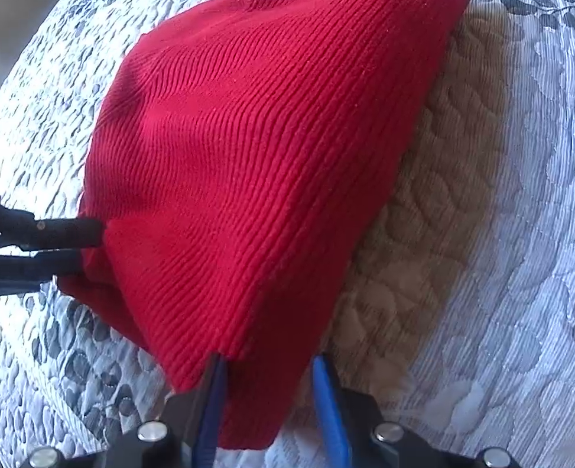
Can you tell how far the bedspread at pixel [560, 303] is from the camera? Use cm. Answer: The bedspread at pixel [560, 303] sits about 13.2 cm away.
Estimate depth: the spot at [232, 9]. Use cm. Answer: Depth: 23.1 cm.
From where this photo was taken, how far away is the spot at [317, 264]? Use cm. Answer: Looks like 14.0 cm.
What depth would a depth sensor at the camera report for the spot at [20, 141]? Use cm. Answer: Roughly 37.0 cm from the viewpoint.
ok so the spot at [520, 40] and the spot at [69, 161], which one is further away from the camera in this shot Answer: It's the spot at [69, 161].
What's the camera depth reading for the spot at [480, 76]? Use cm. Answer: 18.0 cm, roughly.
